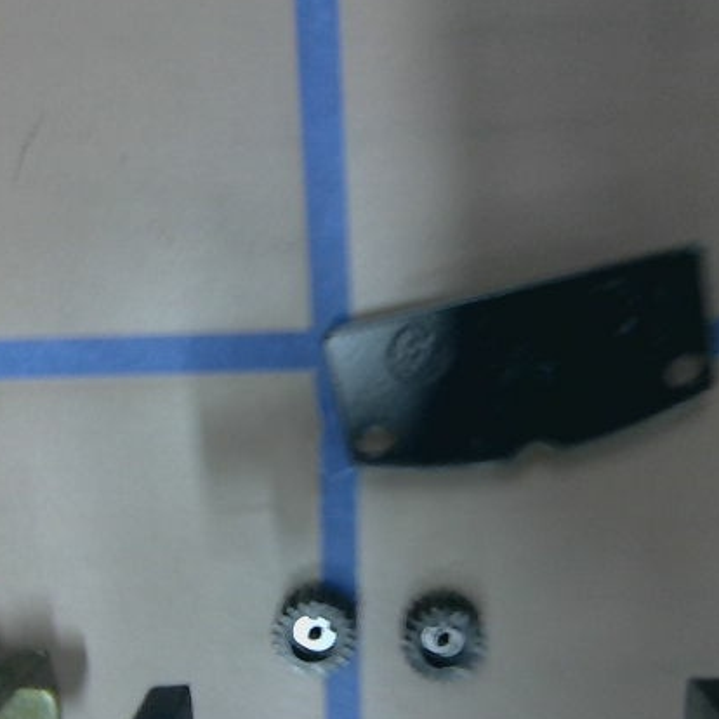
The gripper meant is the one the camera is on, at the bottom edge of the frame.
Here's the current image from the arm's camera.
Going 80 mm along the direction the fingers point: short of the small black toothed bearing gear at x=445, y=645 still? No.
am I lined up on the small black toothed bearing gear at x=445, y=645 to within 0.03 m Yes.
